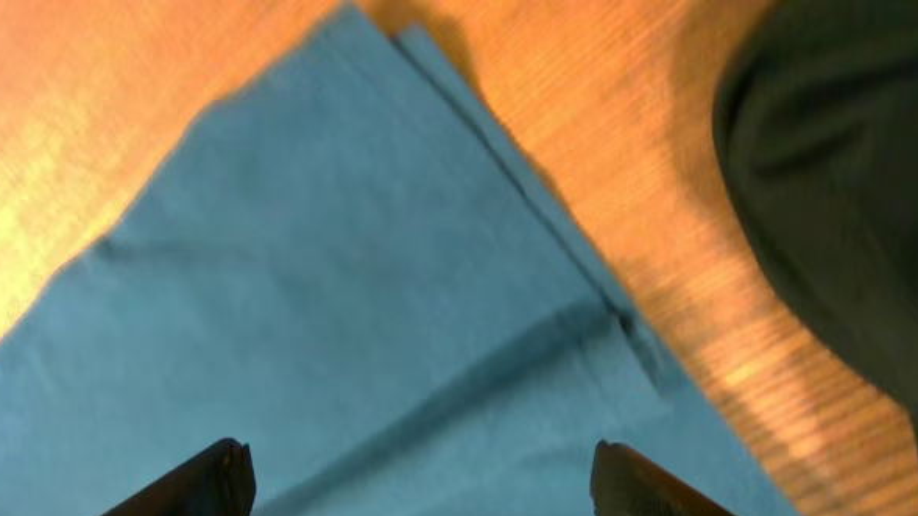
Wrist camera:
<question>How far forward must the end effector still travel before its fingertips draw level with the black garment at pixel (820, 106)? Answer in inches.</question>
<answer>around 3.9 in</answer>
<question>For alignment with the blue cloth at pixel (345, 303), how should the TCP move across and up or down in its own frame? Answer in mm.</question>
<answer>left: 40 mm, down: 45 mm</answer>
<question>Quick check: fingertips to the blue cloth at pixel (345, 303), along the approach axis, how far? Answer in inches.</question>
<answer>around 6.1 in</answer>
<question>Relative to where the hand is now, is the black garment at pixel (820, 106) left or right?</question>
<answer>right</answer>
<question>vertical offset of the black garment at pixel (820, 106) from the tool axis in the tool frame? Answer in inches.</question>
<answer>up: 2.2 in</answer>
